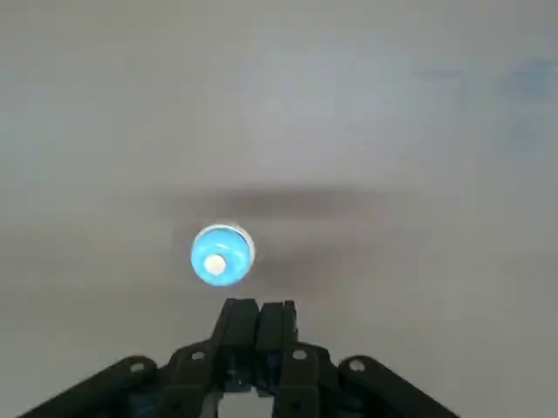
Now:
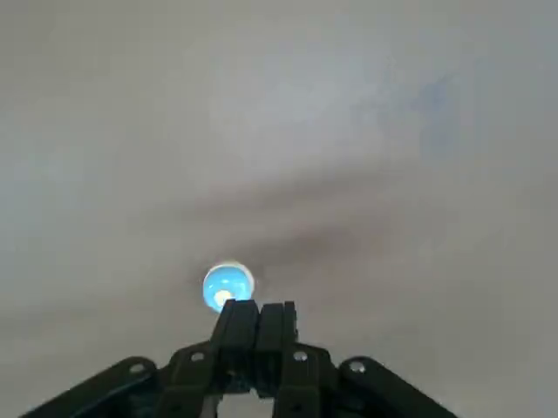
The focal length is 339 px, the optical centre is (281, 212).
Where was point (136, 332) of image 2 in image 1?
[97, 285]
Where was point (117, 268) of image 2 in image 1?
[92, 202]
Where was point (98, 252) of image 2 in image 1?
[74, 176]
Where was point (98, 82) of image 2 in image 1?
out of view
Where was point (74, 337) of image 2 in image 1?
[19, 274]
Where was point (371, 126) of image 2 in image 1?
[446, 99]
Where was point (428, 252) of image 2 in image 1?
[471, 269]
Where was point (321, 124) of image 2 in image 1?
[386, 82]
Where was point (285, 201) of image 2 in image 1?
[318, 167]
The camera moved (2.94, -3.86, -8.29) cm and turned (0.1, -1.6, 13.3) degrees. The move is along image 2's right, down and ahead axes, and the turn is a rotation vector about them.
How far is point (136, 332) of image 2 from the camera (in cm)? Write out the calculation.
Same point in image 1: (97, 285)
Lens distortion: small
Corrected for the turn = (97, 285) rotated by (-0.1, 1.6, -13.3) degrees = (130, 323)
Parallax in y = 323 - 332 = -9 px, too small to triangulate
Depth by eye: about 45.7 cm
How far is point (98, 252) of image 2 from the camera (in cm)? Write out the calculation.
Same point in image 1: (74, 176)
Lens distortion: small
Corrected for the turn = (74, 176) rotated by (-0.1, 1.6, -13.3) degrees = (84, 224)
Parallax in y = 224 - 252 = -28 px
Pixels from centre = 224 - 212 = 12 px
Depth = (focal length * move down - pixels from centre * move ahead) / parallax = (339 * (-3.86) - 12 * (-8.29)) / (-28) = (-1308.54 - (-99.48)) / (-28) = -1209.06 / (-28) = 43.2 cm
